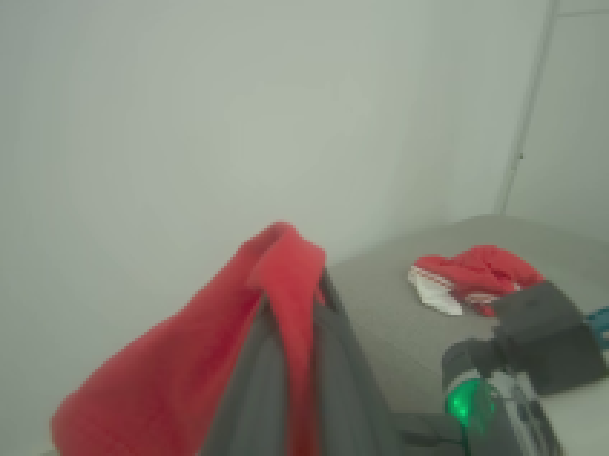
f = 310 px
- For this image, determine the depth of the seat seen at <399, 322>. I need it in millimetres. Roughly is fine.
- About 511 millimeters
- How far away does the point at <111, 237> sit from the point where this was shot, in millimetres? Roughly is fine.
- About 523 millimeters
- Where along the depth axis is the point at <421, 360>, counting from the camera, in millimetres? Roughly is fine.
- About 451 millimeters
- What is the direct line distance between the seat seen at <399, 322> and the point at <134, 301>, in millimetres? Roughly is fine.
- About 491 millimeters
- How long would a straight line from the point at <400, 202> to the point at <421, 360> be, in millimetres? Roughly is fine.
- About 741 millimeters
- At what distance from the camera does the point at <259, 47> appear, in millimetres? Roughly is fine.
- About 589 millimeters
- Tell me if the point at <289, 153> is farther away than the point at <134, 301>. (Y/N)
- Y
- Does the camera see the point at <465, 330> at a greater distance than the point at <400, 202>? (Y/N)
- N
